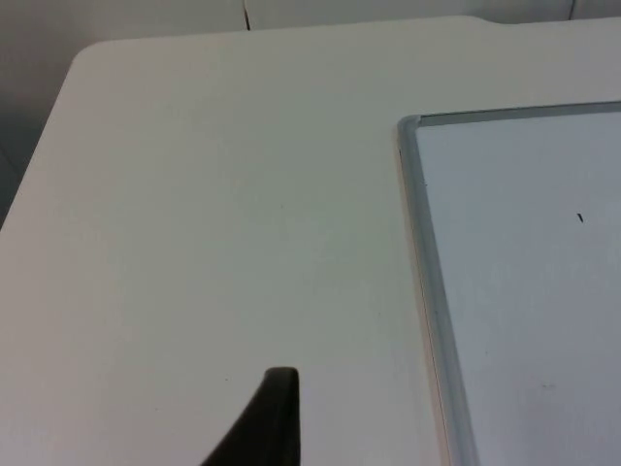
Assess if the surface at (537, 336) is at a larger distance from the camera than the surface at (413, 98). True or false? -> False.
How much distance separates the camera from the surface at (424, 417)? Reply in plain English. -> Somewhere near 0.391 meters.
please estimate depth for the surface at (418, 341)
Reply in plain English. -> Somewhere near 0.430 meters.
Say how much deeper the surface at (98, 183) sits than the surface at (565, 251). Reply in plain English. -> The surface at (98, 183) is farther by 0.090 meters.
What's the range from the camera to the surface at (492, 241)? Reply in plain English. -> The surface at (492, 241) sits about 0.484 meters away.
